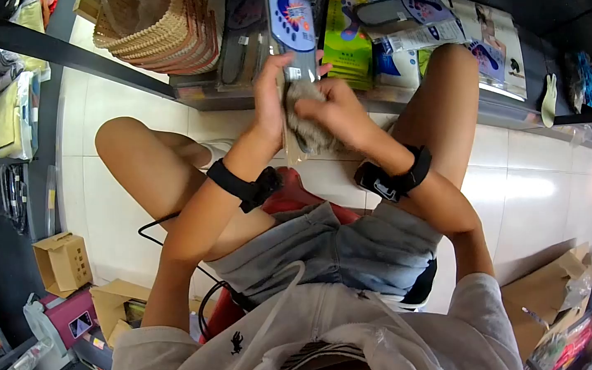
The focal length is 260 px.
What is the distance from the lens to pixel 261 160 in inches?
11.51

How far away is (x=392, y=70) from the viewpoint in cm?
47.3

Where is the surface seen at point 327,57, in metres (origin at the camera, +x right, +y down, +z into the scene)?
(0.065, -0.248, 0.455)

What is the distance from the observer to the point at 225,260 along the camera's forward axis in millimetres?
361

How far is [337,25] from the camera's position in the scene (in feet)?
1.468

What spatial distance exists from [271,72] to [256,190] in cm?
14.8

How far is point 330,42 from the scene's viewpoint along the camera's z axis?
454mm

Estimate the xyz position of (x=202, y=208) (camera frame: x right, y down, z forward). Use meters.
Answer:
(-0.115, 0.030, 0.301)

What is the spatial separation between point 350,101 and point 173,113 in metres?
0.758

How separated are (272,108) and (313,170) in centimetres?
57.2

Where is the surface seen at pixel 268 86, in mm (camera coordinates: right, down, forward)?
(-28, -102, 250)

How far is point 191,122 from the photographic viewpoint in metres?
0.792

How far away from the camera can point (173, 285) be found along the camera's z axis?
0.260 meters

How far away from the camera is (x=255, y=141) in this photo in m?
0.273

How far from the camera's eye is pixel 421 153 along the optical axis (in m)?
0.273
